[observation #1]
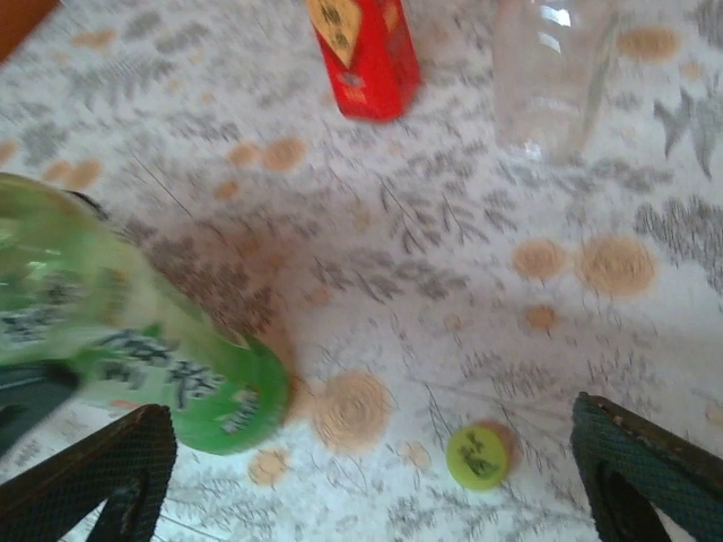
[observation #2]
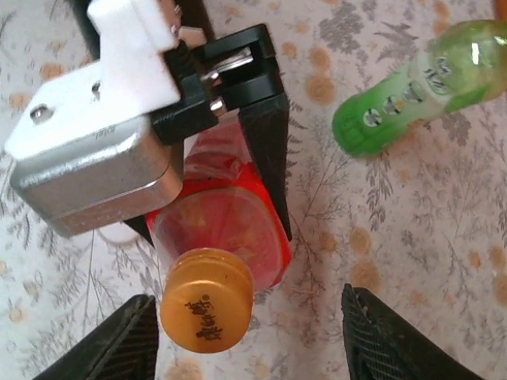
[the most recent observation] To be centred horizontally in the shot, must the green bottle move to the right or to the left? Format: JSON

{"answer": "left"}

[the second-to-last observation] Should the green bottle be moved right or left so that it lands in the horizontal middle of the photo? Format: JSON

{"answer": "right"}

